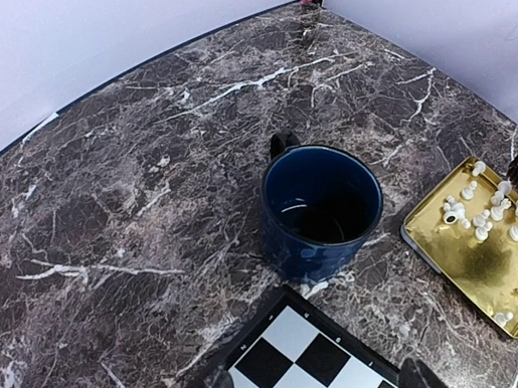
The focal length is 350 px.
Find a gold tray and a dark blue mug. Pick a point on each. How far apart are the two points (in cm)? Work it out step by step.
Gold tray: at (486, 269), depth: about 32.7 cm
Dark blue mug: at (321, 196), depth: about 31.0 cm
Offset in the image plane: about 19.2 cm
Depth offset = 32.7 - 31.0 = 1.7 cm
Distance = sqrt(offset in the image plane^2 + depth offset^2) = sqrt(19.2^2 + 1.7^2) = 19.3 cm
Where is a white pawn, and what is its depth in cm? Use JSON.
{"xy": [469, 192], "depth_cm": 37.6}
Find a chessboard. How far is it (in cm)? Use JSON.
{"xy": [308, 380], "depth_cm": 23.1}
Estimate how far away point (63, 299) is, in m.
0.239
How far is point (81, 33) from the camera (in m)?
0.337
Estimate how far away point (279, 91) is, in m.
0.431
